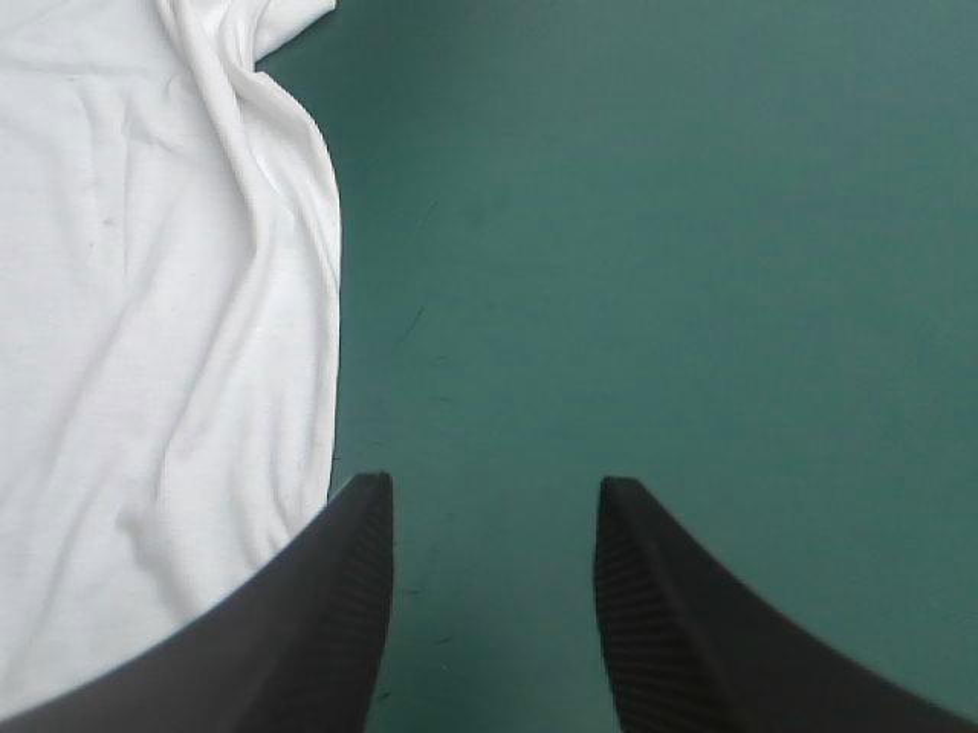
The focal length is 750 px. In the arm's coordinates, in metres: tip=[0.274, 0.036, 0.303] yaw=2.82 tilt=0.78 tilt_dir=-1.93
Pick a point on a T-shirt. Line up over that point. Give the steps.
T-shirt: pixel (171, 205)
Where the gripper would land: (462, 613)
Offset right in the picture ≈ -0.156 m
Offset up in the picture ≈ 0.194 m
Picture right, in the arm's axes = (cos(yaw), sin(yaw)) = (cos(2.82), sin(2.82)) = (-0.949, 0.316)
Picture up, in the arm's axes = (-sin(yaw), cos(yaw)) = (-0.316, -0.949)
Move = offset right * picture right + offset up * picture up = -0.156 * (-0.949, 0.316) + 0.194 * (-0.316, -0.949) = (0.087, -0.233) m
Target = tip + move = (0.274, 0.036) + (0.087, -0.233) = (0.361, -0.197) m
Length of the move = sqrt(0.087^2 + (-0.233)^2) = 0.249 m
Lined up before the move (within 0.02 m)? 0.249 >= 0.02, so no
